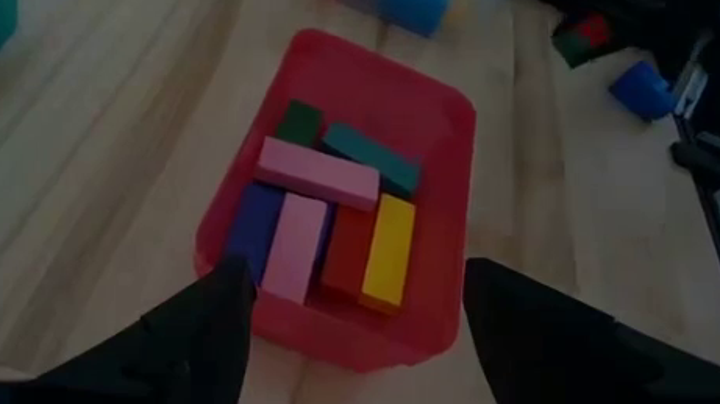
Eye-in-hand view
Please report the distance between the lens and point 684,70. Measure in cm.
57.9

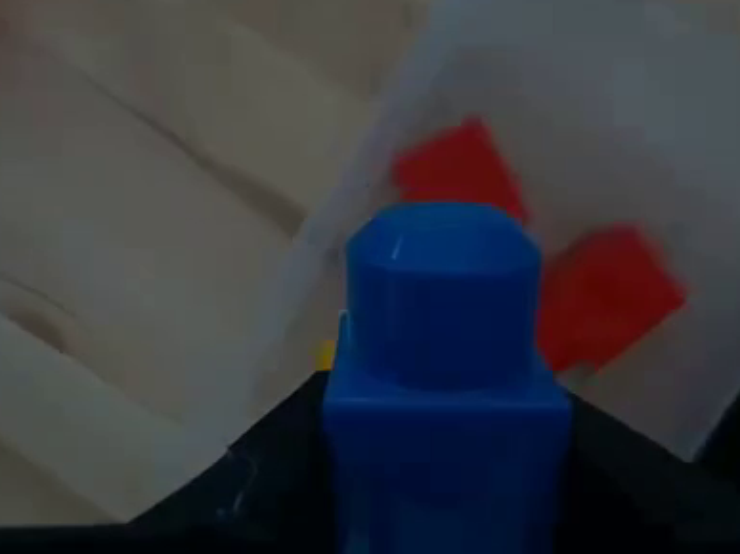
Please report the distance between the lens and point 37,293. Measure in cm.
23.4

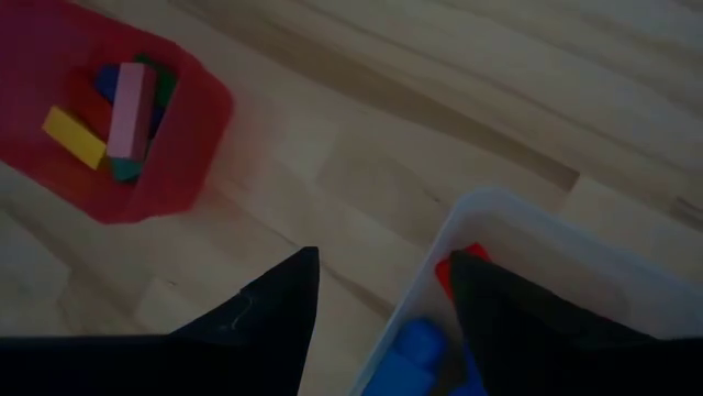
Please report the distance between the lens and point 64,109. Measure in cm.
31.6

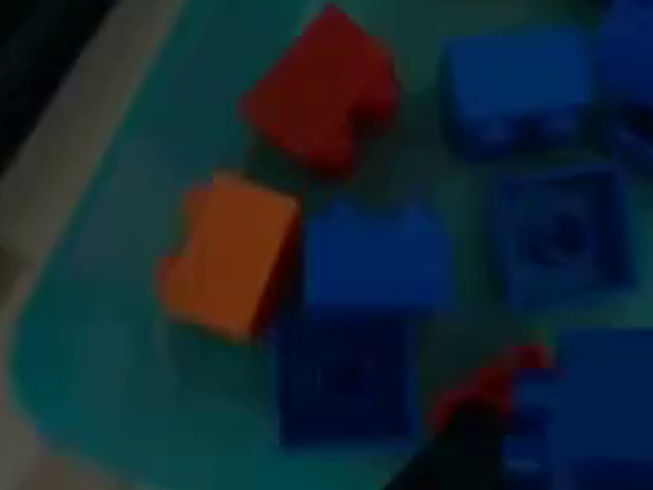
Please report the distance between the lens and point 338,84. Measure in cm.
20.3

